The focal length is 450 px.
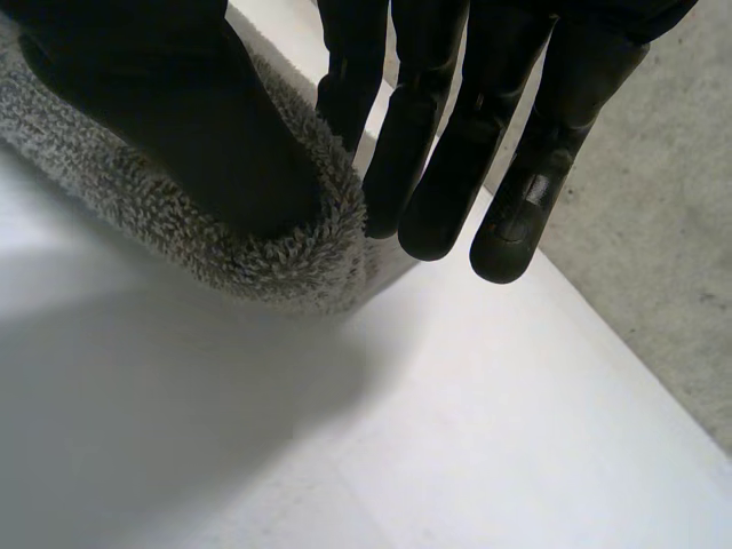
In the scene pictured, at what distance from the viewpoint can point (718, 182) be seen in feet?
1.688

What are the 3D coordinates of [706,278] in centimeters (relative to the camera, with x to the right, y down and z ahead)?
(41.3, 0.9, 53.5)

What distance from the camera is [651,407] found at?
52.3cm

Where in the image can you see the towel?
(264, 257)

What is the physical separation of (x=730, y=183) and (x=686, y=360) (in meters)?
0.218

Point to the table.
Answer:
[229,435]

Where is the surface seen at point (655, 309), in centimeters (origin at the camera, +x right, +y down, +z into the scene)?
(37.2, 4.9, 56.5)

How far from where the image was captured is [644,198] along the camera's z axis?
55.2 cm

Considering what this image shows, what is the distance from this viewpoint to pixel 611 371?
20.76 inches

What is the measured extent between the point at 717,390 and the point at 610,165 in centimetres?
30.6

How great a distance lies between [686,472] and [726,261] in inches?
9.67

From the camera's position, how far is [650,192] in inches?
21.56

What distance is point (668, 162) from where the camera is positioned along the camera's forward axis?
0.534 metres

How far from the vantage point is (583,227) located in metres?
0.589

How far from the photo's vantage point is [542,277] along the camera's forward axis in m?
0.557

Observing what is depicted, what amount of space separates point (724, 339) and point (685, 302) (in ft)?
0.192
